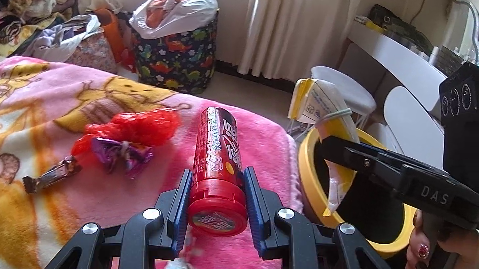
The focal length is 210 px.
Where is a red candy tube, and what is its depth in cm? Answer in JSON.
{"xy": [217, 207], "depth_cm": 8.8}
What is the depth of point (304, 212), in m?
0.252
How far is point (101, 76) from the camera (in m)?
0.364
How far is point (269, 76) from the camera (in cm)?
133.5
